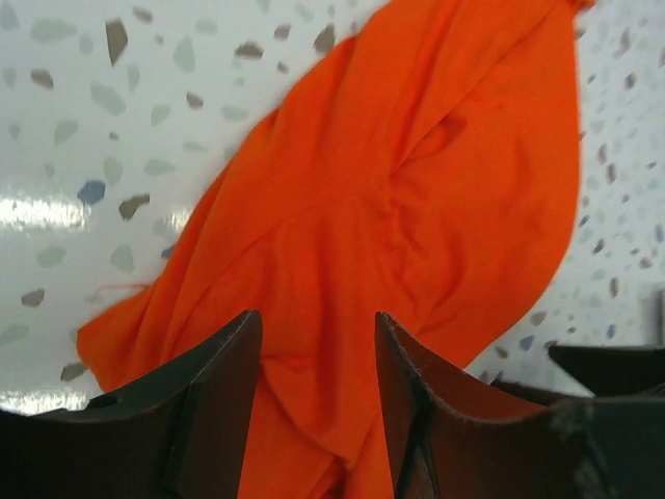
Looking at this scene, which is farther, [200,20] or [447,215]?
[447,215]

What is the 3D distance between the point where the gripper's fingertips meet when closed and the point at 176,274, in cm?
10.9

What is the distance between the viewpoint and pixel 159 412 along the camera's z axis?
0.06 m

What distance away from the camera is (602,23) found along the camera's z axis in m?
0.42

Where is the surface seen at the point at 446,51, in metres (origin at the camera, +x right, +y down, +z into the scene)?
(0.081, -0.153, 0.306)

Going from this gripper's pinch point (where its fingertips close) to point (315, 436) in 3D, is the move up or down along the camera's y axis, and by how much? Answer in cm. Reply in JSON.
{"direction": "down", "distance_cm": 7.6}

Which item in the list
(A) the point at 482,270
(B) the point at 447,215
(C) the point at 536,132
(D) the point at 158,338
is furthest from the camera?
(C) the point at 536,132

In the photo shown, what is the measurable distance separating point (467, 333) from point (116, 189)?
26.4 cm

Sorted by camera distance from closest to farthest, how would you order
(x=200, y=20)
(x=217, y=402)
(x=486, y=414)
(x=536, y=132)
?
1. (x=486, y=414)
2. (x=217, y=402)
3. (x=200, y=20)
4. (x=536, y=132)

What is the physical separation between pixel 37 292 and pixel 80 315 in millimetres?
24

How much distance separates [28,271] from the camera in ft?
0.70

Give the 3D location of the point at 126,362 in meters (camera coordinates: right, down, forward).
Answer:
(-0.109, 0.056, 0.206)

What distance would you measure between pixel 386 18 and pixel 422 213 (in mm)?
145

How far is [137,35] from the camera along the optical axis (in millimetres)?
239

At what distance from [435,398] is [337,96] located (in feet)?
0.80

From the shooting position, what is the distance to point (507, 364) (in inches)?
13.77

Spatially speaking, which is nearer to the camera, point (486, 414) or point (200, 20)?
point (486, 414)

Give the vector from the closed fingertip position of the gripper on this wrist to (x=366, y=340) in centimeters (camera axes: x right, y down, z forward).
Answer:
(2.6, 3.2, 11.3)

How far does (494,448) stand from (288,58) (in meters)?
0.28

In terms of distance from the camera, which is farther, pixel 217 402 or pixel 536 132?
pixel 536 132

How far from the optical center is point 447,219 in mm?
311

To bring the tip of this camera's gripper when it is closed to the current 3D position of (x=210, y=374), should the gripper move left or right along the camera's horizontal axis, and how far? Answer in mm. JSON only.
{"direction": "left", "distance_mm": 20}

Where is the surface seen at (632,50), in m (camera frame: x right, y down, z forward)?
(0.324, -0.224, 0.443)

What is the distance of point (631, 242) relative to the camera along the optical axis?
430mm

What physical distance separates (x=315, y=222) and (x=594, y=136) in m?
0.33

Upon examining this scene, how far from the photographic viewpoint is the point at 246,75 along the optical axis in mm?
265

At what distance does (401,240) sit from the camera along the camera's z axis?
0.981 feet
